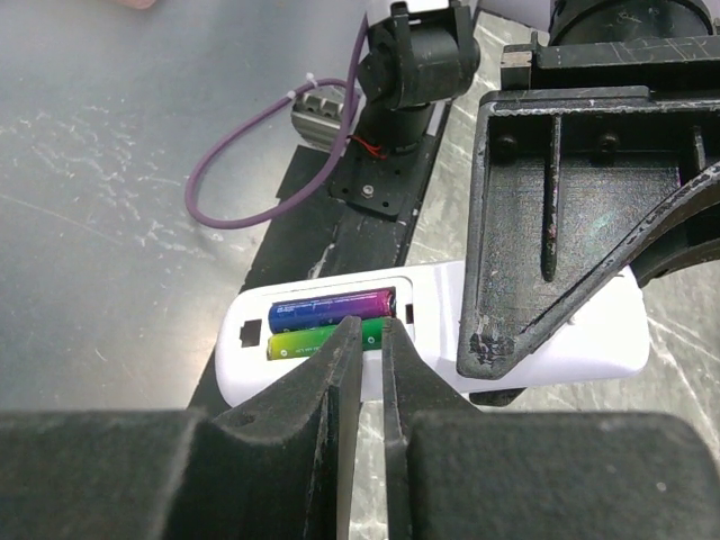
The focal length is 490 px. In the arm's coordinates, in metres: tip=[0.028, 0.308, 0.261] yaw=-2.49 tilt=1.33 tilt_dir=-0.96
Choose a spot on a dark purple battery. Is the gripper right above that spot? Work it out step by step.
Dark purple battery: at (305, 314)
Going straight down, the gripper lands at: (328, 436)
Error right in the image ≈ -0.020 m
Error up in the image ≈ 0.008 m
Image right, in the arm's axes = (cos(yaw), sin(yaw)) = (cos(-2.49), sin(-2.49)) = (-0.795, -0.606)
Image up, in the arm's axes = (-sin(yaw), cos(yaw)) = (0.606, -0.795)
Move = error right · image right + error up · image up = -0.020 · (-0.795, -0.606) + 0.008 · (0.606, -0.795) = (0.021, 0.006) m
Goal = tip + move = (0.028, 0.308) + (0.021, 0.006) = (0.049, 0.314) m
Distance to move = √(0.021² + 0.006²) = 0.022 m
Lined up (within 0.02 m)? 0.022 ≥ 0.02, so no
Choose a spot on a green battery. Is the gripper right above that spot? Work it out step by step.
Green battery: at (291, 343)
Going straight down, the gripper lands at: (328, 436)
Error right in the image ≈ -0.024 m
Error up in the image ≈ 0.000 m
Image right, in the arm's axes = (cos(yaw), sin(yaw)) = (cos(-2.49), sin(-2.49)) = (-0.795, -0.606)
Image up, in the arm's axes = (-sin(yaw), cos(yaw)) = (0.606, -0.795)
Move = error right · image right + error up · image up = -0.024 · (-0.795, -0.606) + 0.000 · (0.606, -0.795) = (0.019, 0.015) m
Goal = tip + move = (0.028, 0.308) + (0.019, 0.015) = (0.047, 0.323) m
Distance to move = √(0.019² + 0.015²) = 0.024 m
Lined up (within 0.02 m)? 0.024 ≥ 0.02, so no
